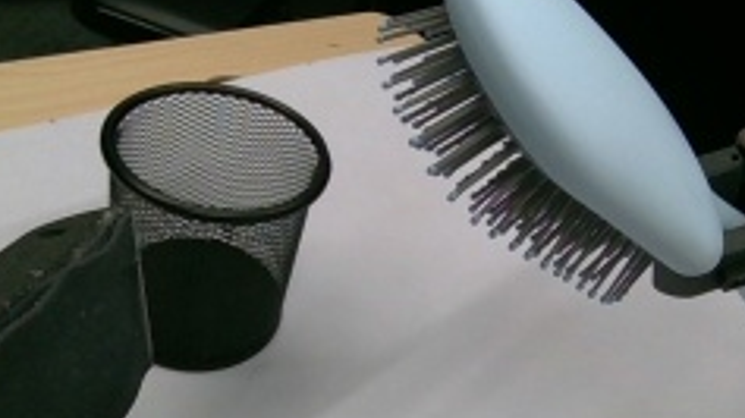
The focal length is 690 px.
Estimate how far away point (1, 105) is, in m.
0.428
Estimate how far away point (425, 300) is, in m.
0.387
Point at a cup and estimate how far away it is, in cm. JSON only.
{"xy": [215, 224], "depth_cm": 24.9}
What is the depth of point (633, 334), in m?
0.422
